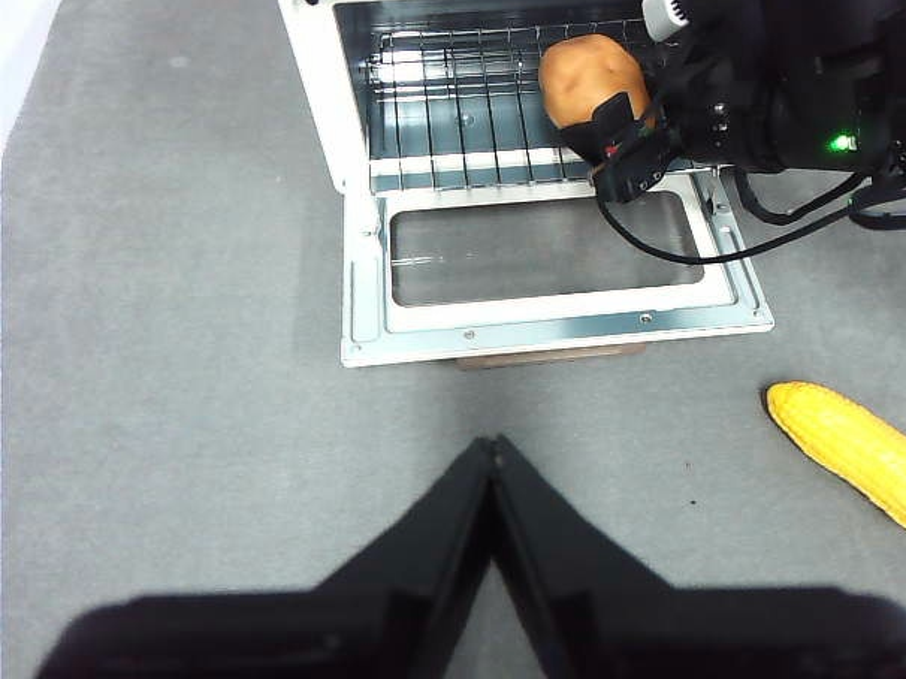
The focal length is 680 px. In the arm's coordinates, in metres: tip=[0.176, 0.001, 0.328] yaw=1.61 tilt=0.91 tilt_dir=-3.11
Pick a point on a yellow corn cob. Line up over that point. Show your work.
Yellow corn cob: at (842, 435)
Where the gripper would land: (492, 662)
Error right in the picture ≈ 0.221 m
Error up in the picture ≈ 0.122 m
Picture right, in the arm's axes = (cos(yaw), sin(yaw)) = (cos(1.61), sin(1.61)) = (-0.039, 0.999)
Picture up, in the arm's axes = (-sin(yaw), cos(yaw)) = (-0.999, -0.039)
Move = error right · picture right + error up · picture up = 0.221 · (-0.039, 0.999) + 0.122 · (-0.999, -0.039) = (-0.130, 0.216) m
Goal = tip + move = (0.176, 0.001) + (-0.130, 0.216) = (0.046, 0.217) m
Distance to move = √((-0.130)² + 0.216²) = 0.252 m
Lined up already (within 0.02 m)? 0.252 ≥ 0.02, so no
